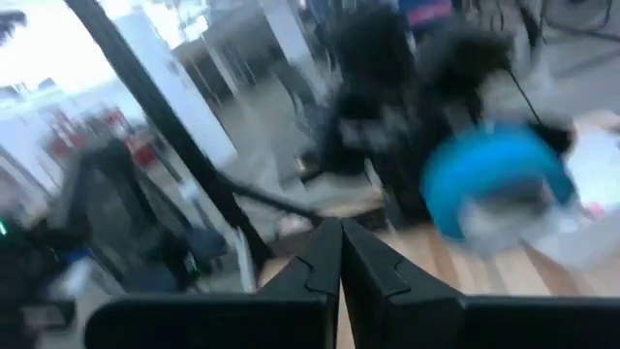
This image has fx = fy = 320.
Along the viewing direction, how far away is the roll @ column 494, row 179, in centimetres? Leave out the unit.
13.5

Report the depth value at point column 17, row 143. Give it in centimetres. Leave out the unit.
295.7

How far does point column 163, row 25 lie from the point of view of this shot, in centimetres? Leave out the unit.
332.3

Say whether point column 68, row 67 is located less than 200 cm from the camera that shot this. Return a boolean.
False

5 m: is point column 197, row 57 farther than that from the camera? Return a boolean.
False

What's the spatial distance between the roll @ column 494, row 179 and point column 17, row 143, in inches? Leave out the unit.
158.6

